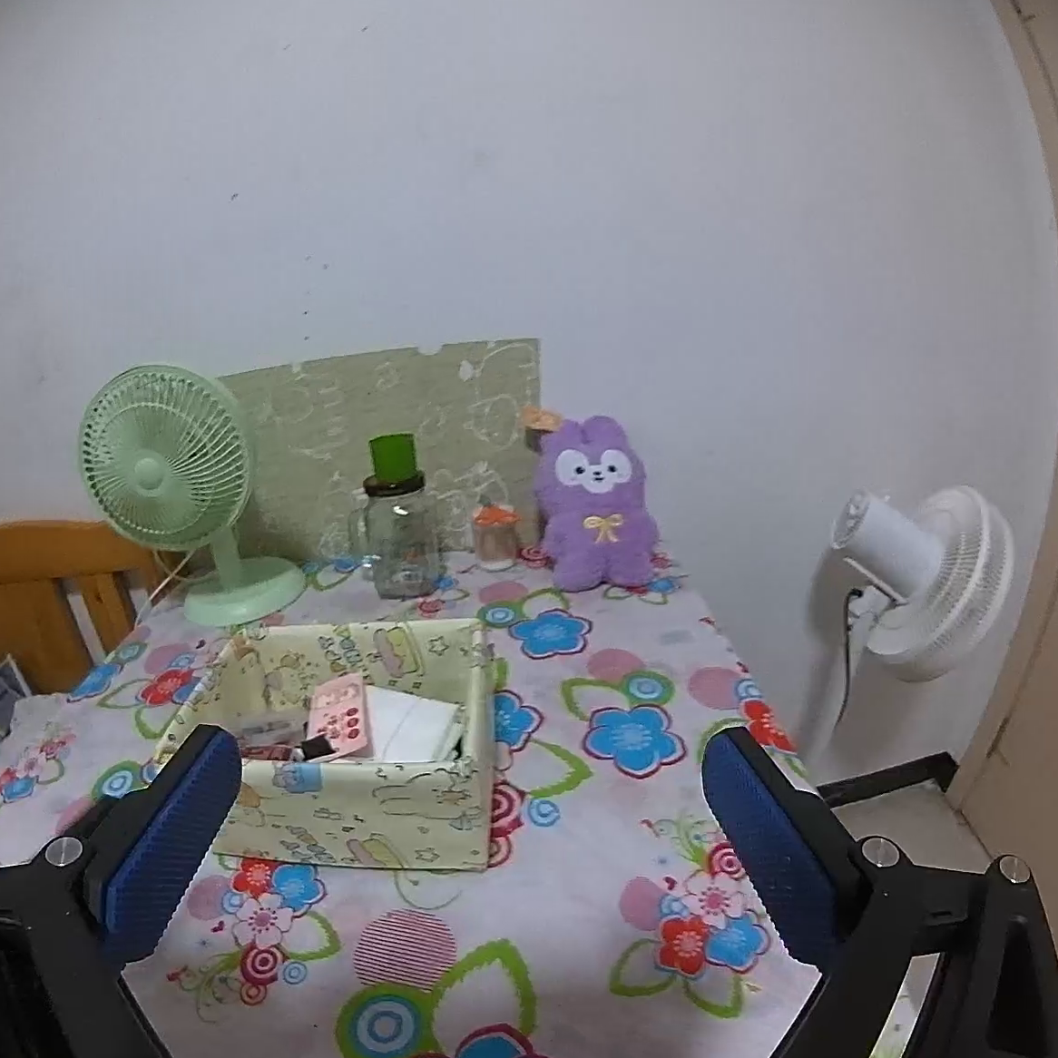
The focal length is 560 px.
**For the pale yellow cartoon-print fabric basket at (350, 812) to reach the purple plush bunny, which vertical direction in the image does it need to move?
(1) up
(2) down**
1

**Which way must the pale yellow cartoon-print fabric basket at (350, 812) move to reach the purple plush bunny, left or right?
(1) left
(2) right**
2

**The white fan is the destination. Which way should the pale yellow cartoon-print fabric basket at (350, 812) be pushed: left or right?
(1) left
(2) right**
2

**I need the image direction: is the pale yellow cartoon-print fabric basket at (350, 812) up or down from the white fan in this shot?
(1) down
(2) up**
1

**If the gripper picked up the white fan, would it bring it closer to the camera or farther from the camera to place it at the pale yellow cartoon-print fabric basket at (350, 812)?
(1) farther
(2) closer**
2

**Does the purple plush bunny stay within the width that fits between gripper fingers opened to 17 cm?
(1) Yes
(2) No**
1

